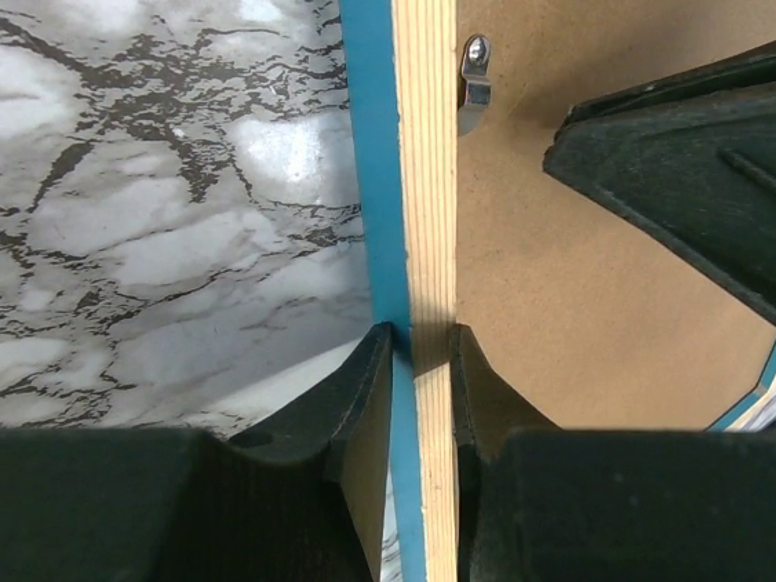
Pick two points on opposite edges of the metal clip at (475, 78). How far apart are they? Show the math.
Real span ≈ 2.1 cm
Opposite edges: (472, 129), (478, 34)
Span in pixels = √((478 - 472)² + (129 - 34)²) = 95 px
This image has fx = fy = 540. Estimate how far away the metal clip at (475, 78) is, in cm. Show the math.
Distance = focal length · real span / span in pixels = 540 · 2.1 / 95 = 11.9 cm
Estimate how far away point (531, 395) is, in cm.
21.2
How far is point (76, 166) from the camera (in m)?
0.094
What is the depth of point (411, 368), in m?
0.147
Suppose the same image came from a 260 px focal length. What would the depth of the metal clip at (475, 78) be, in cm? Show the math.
Distance = focal length · real span / span in pixels = 260 · 2.1 / 95 = 5.7 cm
